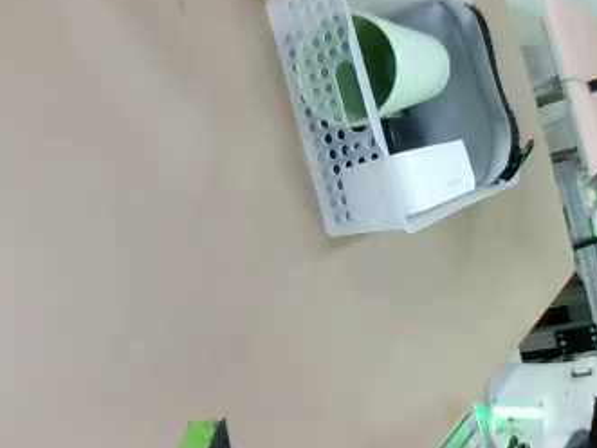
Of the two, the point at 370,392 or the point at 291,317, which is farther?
the point at 370,392

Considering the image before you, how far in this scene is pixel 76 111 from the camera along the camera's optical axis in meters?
0.341

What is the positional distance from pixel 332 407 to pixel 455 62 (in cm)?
35.4

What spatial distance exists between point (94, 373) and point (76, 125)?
131mm

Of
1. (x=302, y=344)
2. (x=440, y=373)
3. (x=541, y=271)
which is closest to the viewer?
(x=302, y=344)

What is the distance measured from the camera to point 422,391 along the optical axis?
0.575 meters

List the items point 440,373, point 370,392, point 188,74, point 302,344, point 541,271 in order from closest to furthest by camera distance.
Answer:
point 188,74 < point 302,344 < point 370,392 < point 440,373 < point 541,271

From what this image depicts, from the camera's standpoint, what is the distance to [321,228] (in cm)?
50.0

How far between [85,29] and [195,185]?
117 millimetres

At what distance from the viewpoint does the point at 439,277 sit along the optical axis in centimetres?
63.8

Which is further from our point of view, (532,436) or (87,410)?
(532,436)

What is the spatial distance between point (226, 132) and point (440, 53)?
0.245 meters

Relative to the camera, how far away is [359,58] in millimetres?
444

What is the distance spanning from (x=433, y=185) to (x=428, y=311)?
149mm

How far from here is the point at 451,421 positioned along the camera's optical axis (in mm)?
609

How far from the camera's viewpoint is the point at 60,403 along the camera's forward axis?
0.301 m

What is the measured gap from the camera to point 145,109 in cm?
38.0

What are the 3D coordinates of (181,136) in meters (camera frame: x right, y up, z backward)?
(-0.073, 0.054, -0.401)

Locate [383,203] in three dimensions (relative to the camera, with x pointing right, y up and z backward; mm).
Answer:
(61, 15, -467)

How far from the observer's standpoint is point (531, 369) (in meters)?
0.986

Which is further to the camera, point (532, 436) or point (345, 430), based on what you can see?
point (532, 436)

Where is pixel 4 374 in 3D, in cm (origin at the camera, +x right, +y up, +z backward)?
(-13.9, -6.9, -28.0)

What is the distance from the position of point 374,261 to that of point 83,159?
0.282 m
